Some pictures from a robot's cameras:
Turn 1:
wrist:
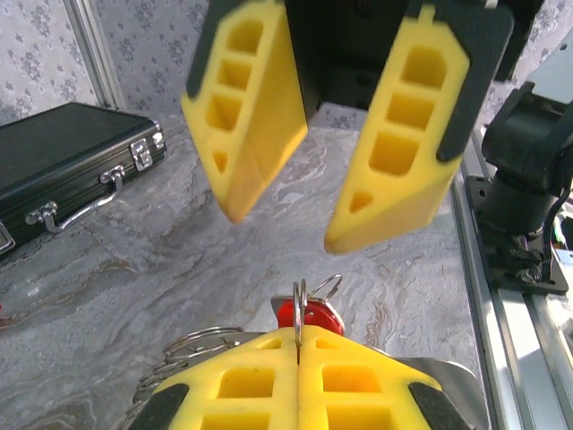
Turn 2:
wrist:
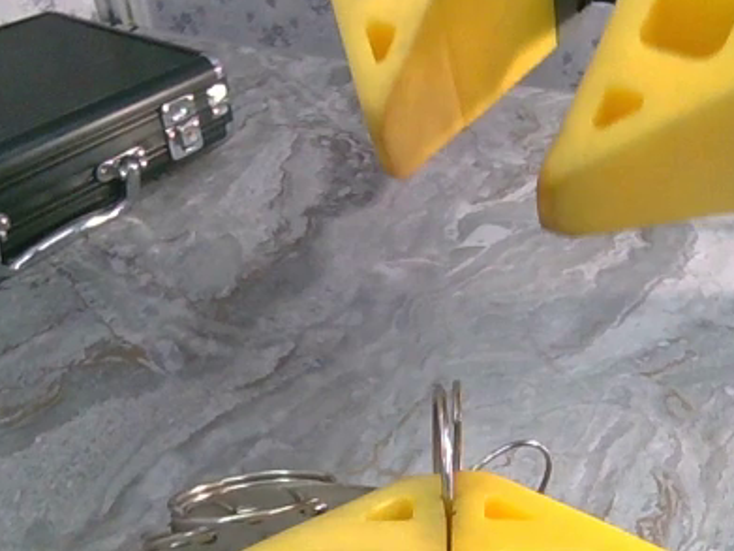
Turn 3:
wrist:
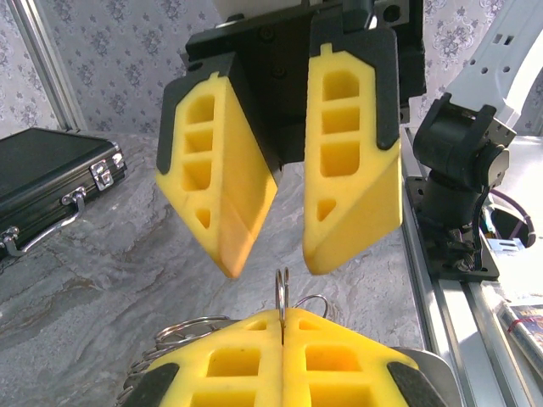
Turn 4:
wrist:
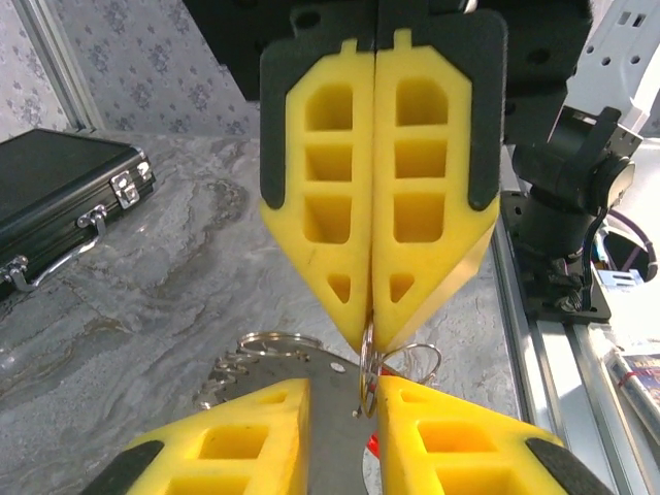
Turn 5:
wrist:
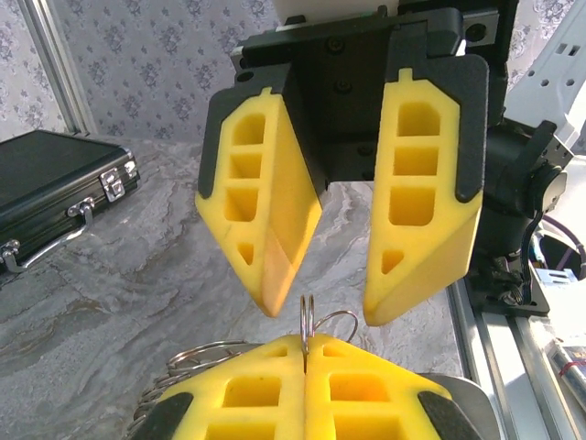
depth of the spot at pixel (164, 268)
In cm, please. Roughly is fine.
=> It's roughly 40 centimetres from the lens.
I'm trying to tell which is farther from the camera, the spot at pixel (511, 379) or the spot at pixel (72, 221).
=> The spot at pixel (72, 221) is farther.
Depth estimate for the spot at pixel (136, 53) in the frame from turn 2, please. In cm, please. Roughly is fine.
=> The camera is 53 centimetres from the spot at pixel (136, 53) in the frame from turn 2.
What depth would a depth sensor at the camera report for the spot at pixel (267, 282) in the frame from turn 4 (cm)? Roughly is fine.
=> Its depth is about 40 centimetres.
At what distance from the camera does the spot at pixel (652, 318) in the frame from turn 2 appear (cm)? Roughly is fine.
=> The camera is 39 centimetres from the spot at pixel (652, 318) in the frame from turn 2.
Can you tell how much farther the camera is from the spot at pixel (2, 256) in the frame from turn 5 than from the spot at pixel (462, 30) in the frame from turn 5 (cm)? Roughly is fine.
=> About 26 centimetres further away.
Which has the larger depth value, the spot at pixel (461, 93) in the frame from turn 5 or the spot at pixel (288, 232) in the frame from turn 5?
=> Looks like the spot at pixel (288, 232) in the frame from turn 5.
